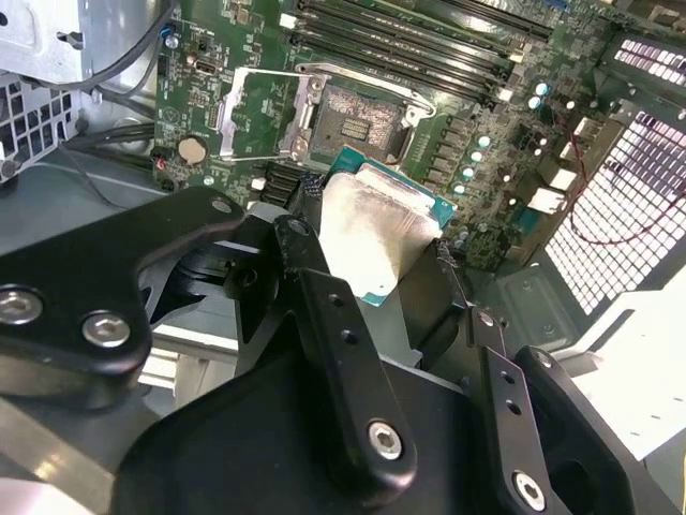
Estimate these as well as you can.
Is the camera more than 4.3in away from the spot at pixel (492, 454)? No.
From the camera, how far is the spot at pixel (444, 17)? Estimated at 26.7cm.
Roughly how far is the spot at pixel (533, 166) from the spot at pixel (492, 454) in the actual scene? The distance is about 29.9cm.
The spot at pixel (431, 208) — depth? I'd say 14.9cm.
